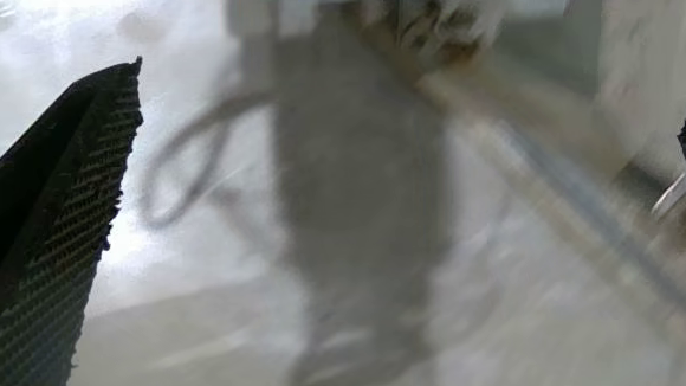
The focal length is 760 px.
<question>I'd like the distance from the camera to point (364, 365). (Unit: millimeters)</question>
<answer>556 mm or so.</answer>
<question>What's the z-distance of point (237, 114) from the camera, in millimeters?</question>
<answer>471 mm from the camera.</answer>
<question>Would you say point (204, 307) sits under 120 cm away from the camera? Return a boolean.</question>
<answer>True</answer>
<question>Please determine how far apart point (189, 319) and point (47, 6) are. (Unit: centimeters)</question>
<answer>I get 21.9 cm.</answer>
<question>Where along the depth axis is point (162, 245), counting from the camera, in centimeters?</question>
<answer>I'd say 49.3 cm.</answer>
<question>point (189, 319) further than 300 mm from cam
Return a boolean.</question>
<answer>True</answer>
